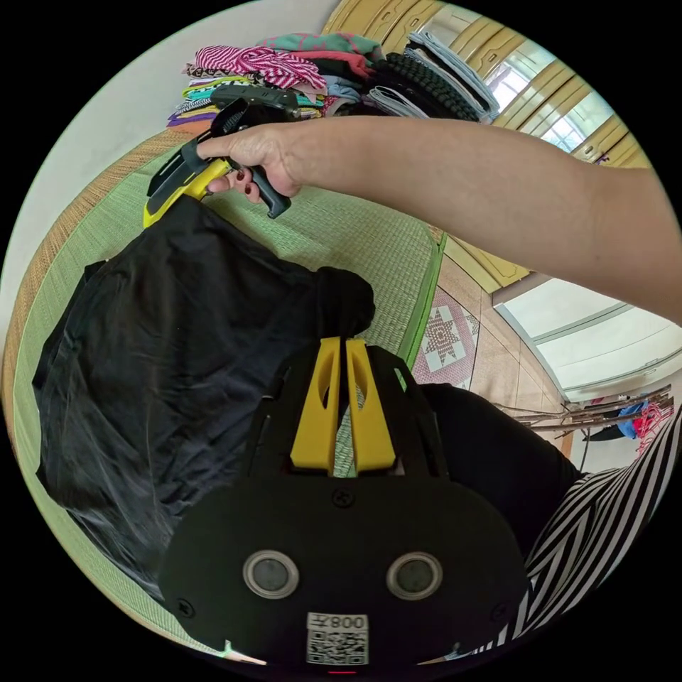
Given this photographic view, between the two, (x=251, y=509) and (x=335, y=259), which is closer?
(x=251, y=509)

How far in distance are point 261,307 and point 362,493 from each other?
0.590ft

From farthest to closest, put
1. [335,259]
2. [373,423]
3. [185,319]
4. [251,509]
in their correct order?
[335,259], [185,319], [373,423], [251,509]

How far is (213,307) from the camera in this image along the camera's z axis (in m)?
0.170

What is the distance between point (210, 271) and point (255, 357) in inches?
4.24

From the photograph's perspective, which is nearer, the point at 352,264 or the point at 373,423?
the point at 373,423

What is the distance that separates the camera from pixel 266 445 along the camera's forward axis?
6.5 cm

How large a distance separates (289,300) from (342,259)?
0.086 metres

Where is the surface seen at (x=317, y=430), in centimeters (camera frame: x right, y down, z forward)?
(-1.0, 3.1, 7.1)

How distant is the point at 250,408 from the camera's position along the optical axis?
16.3 centimetres

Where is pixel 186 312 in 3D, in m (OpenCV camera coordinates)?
(-0.157, -0.036, 0.160)

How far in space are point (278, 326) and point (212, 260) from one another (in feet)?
0.358

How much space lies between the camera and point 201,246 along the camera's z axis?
0.176 m

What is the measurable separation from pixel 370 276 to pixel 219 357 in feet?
0.616

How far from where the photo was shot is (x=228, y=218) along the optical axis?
0.651 feet

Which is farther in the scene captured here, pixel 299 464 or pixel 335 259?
pixel 335 259

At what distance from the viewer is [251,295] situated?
183 mm

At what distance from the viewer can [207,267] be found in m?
0.175

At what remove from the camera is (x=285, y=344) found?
18.0 cm

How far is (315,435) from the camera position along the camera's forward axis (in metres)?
0.070

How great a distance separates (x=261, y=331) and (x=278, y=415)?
122 millimetres

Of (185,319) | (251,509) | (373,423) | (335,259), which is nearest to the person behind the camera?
(251,509)

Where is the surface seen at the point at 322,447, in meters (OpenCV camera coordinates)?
(-0.008, 0.035, 0.066)
